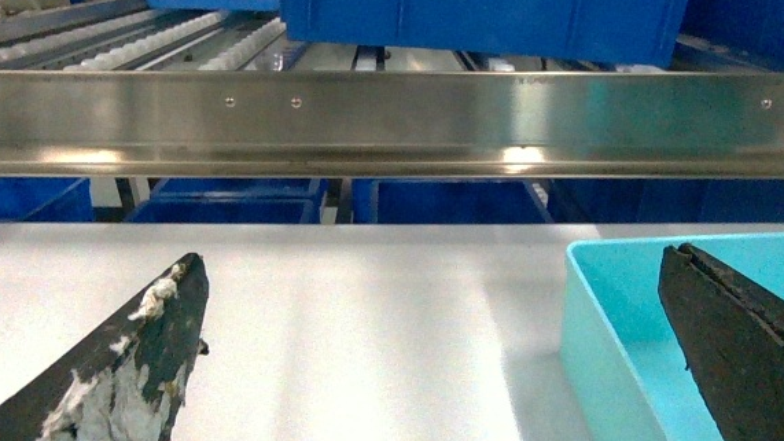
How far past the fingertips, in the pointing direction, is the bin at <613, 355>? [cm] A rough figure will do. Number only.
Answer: 13
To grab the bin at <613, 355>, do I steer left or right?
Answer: right
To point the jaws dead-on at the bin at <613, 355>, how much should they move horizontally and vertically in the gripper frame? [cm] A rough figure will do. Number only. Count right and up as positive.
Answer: [12, -19]
